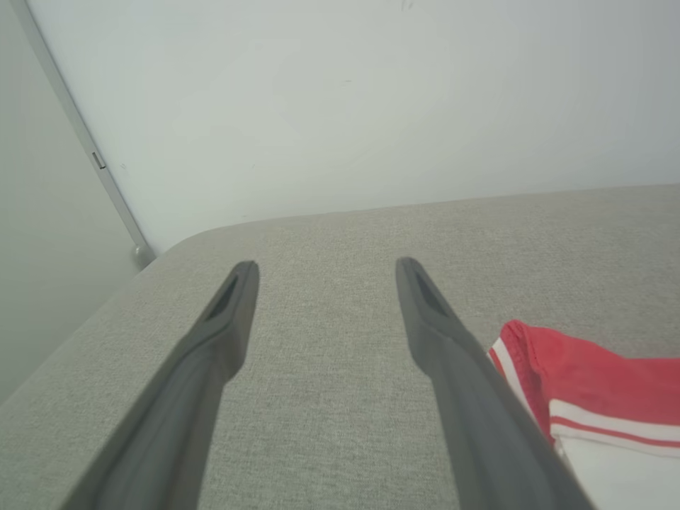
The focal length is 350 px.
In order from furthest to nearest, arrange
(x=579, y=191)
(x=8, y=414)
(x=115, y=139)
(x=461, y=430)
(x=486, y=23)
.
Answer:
(x=115, y=139)
(x=486, y=23)
(x=579, y=191)
(x=8, y=414)
(x=461, y=430)

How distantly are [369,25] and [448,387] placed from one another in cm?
60.4

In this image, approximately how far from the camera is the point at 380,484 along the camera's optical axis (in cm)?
18.7

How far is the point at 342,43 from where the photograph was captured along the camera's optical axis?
1.807 feet

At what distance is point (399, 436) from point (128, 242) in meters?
0.822

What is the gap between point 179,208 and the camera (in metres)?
0.793

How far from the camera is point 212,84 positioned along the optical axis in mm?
626

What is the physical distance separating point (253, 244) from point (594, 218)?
400mm

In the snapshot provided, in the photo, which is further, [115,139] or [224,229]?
[115,139]

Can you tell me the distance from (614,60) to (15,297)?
1047mm

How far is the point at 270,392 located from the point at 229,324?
18.4 cm

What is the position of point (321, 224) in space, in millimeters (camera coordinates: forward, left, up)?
(476, 24, 42)

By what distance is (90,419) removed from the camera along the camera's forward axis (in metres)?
0.262

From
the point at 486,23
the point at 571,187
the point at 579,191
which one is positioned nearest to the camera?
the point at 579,191

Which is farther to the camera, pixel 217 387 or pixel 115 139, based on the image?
pixel 115 139

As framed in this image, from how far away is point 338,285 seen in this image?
0.335 meters

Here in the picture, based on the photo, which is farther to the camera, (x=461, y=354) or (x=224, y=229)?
(x=224, y=229)

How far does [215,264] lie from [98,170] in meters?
0.522

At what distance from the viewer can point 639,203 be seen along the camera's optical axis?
1.205 feet

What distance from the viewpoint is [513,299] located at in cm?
27.3

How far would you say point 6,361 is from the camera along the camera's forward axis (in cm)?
56.1

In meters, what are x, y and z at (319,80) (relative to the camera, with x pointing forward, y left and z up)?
(0.588, 0.035, 0.303)

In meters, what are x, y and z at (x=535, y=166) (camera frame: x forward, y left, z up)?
(0.592, -0.344, 0.155)
